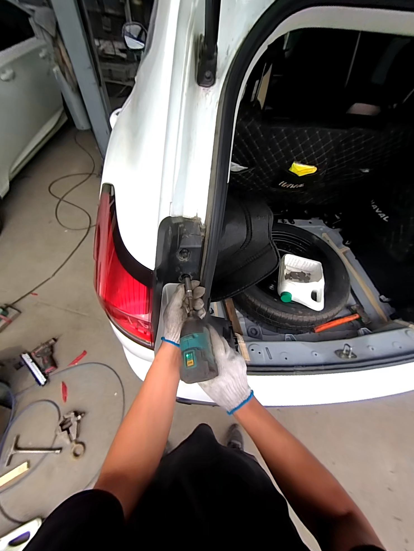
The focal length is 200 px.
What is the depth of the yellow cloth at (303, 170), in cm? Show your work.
Edges: (289, 167), (315, 173)
Actual span parallel to the image plane ≈ 12.2 cm
Span in the image = √((315 - 289)² + (173 - 167)²) = 27 px
Distance from the camera = focal length × actual span / span in the image = 200 × 12.2 / 27 = 90.4 cm
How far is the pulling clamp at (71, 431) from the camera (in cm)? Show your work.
Edges: (74, 410), (75, 458)
Actual span parallel to the image plane ≈ 26.6 cm
Span in the image = √((75 - 74)² + (458 - 410)²) = 48 px
Distance from the camera = focal length × actual span / span in the image = 200 × 26.6 / 48 = 110.8 cm
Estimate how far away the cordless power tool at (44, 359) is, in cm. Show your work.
Edges: (47, 340), (47, 375)
Actual span parallel to the image plane ≈ 23.4 cm
Span in the image = 375 - 340 = 35 px
Distance from the camera = focal length × actual span / span in the image = 200 × 23.4 / 35 = 133.7 cm
